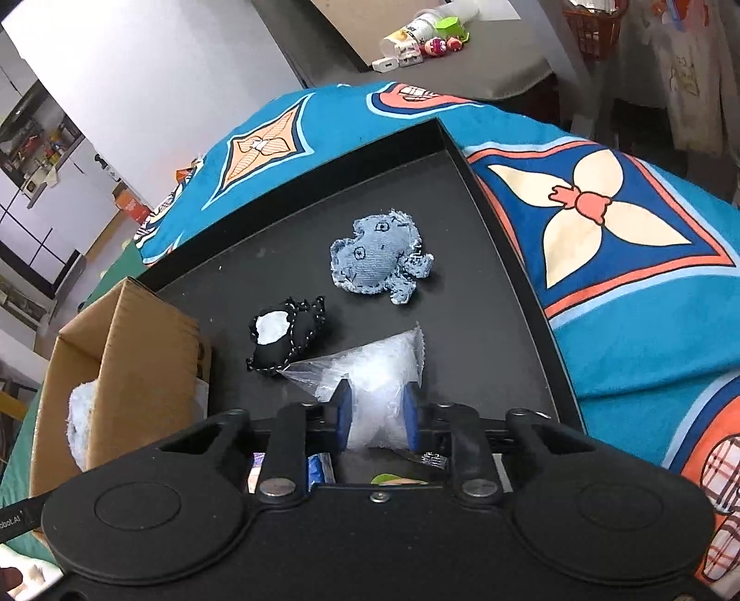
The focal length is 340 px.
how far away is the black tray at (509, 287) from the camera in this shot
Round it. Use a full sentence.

The picture puts the black tray at (509, 287) at a depth of 19cm.

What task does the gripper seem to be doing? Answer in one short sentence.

It seems to be picking up a clear plastic bag from the tray, perhaps to sort or move the items.

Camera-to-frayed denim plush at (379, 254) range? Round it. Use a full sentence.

The depth of the frayed denim plush at (379, 254) is 22cm.

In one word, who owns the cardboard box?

Unknown

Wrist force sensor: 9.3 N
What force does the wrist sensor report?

9.3 N

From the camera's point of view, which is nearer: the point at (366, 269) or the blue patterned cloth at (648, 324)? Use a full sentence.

Checking the point at (366, 269) against the blue patterned cloth at (648, 324), the one with less depth is the blue patterned cloth at (648, 324).

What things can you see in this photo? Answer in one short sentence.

A black tray holds a denim plush, a black and white plush and a clear plastic bag, with a cardboard box beside it and a patterned blue cloth underneath.

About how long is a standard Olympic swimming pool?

50 metres

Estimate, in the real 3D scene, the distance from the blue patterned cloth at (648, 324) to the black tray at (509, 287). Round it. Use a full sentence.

In the real scene, the blue patterned cloth at (648, 324) and the black tray at (509, 287) are separated by 9cm, point to point.

